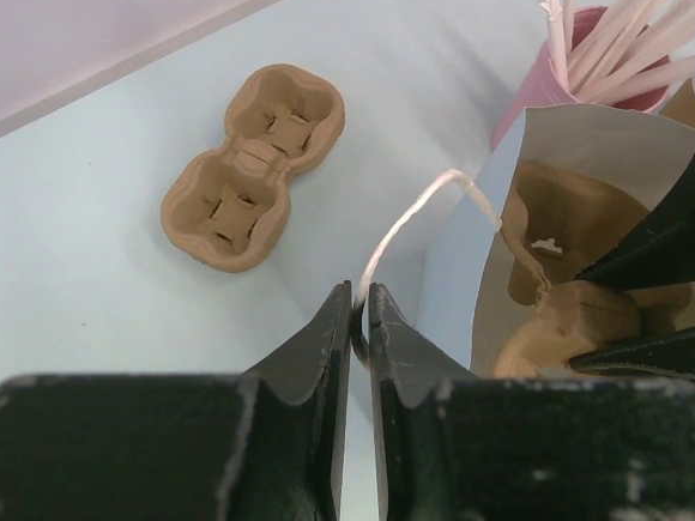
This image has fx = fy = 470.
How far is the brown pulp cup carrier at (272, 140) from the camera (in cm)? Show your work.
Actual size ≈ 21.1 cm
Edges: (195, 257), (315, 77)
Size in pixels = √((315 - 195)² + (257 - 77)²) = 216 px
Depth = focal length · actual size / size in pixels = 470 · 21.1 / 216 = 45.9 cm
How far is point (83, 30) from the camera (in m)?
0.497
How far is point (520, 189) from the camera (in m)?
0.282
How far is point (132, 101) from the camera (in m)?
0.528
